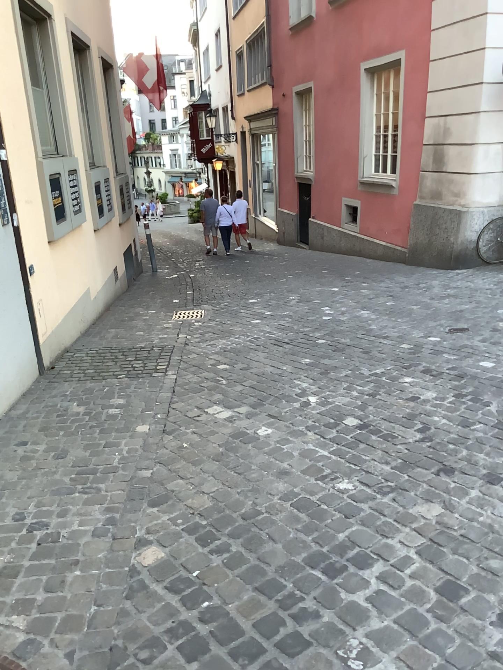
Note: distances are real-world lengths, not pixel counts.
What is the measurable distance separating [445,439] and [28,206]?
143 inches

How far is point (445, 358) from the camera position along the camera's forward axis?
423 cm

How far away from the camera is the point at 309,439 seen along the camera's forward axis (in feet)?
10.1

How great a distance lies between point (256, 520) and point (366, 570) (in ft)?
1.75

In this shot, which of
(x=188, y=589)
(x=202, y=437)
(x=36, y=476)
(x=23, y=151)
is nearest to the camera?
(x=188, y=589)

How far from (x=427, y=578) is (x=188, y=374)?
8.91 ft

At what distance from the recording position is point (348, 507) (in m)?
2.38

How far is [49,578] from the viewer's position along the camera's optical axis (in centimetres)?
206

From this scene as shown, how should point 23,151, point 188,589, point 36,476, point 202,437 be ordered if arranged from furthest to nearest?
point 23,151
point 202,437
point 36,476
point 188,589

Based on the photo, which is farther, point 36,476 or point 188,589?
point 36,476

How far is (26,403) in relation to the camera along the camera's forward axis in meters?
3.91

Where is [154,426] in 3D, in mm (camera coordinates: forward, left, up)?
(3414, 588, -608)

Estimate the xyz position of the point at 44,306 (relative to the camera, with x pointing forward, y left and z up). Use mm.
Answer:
(4918, 1821, 190)

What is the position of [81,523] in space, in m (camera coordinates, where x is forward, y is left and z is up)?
(2.40, 0.73, -0.85)

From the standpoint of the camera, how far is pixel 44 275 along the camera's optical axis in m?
4.92

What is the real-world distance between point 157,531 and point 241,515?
36 centimetres

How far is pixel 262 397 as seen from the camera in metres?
3.78

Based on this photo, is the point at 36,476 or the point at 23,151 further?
the point at 23,151

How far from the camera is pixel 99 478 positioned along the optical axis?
2.78 meters

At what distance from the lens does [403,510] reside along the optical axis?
234cm

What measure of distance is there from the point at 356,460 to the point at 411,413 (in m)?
0.71

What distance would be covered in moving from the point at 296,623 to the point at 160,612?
1.51 feet
